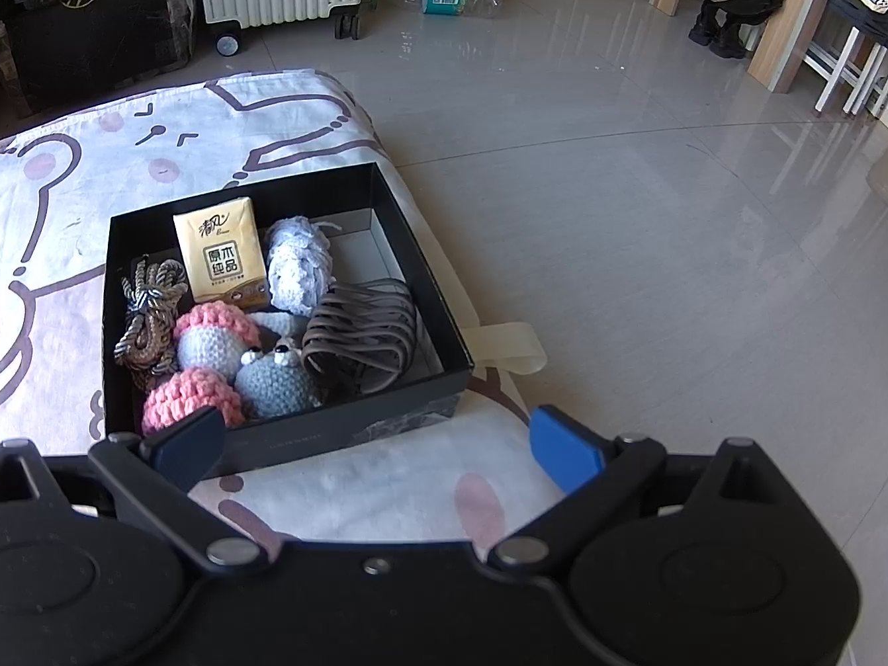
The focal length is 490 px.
Sliding the black rectangular cardboard box at (299, 435) over to the pale blue crocheted ball would move it in the image in this vertical direction: up.
Toward the black rectangular cardboard box at (299, 435), the yellow tissue packet must move in the image in this vertical direction: down.
To reach the horizontal middle of the picture, the pale blue crocheted ball must slide right.
